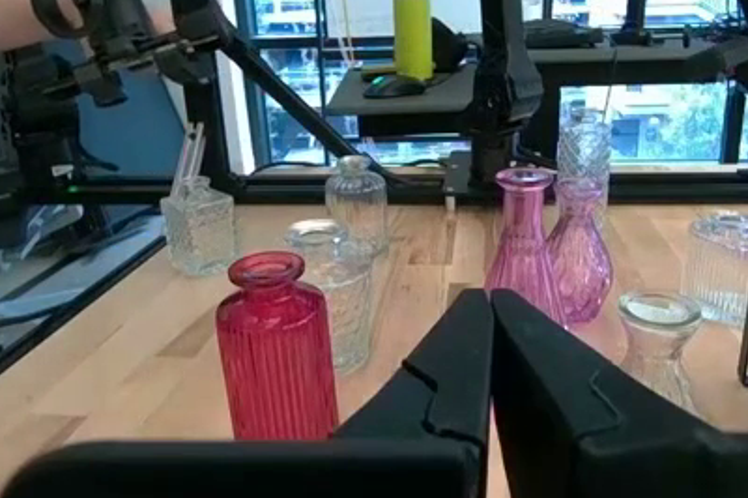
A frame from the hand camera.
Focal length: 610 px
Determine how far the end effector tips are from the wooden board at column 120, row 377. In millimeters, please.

~411 mm

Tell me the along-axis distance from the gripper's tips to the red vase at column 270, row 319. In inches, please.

~5.6 in

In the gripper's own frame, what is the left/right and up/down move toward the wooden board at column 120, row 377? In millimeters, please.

Left by 237 mm, then down by 207 mm

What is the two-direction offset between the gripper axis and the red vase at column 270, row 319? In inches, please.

Left by 3.4 in, then down by 3.4 in

